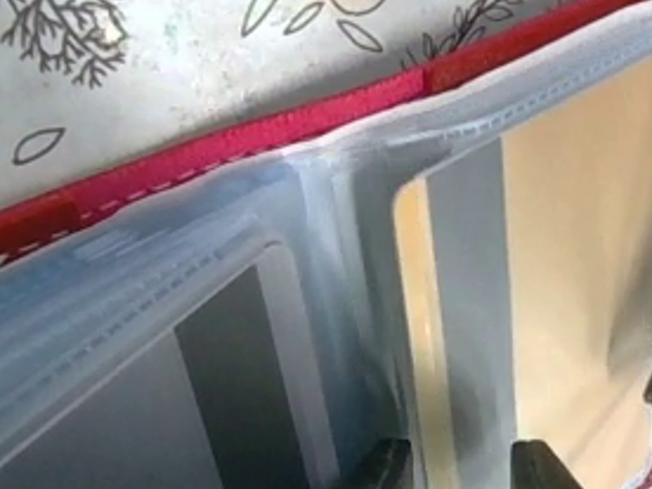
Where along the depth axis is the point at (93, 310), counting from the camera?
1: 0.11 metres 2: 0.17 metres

1: 0.11 metres

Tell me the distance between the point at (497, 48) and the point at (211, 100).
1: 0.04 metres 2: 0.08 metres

1: 0.04 metres

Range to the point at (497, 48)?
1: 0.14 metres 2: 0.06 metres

1: 0.14 metres

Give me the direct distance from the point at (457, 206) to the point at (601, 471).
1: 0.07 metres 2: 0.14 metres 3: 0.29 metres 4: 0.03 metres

1: 0.07 metres

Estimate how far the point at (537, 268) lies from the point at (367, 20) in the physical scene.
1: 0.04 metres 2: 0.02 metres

1: 0.04 metres

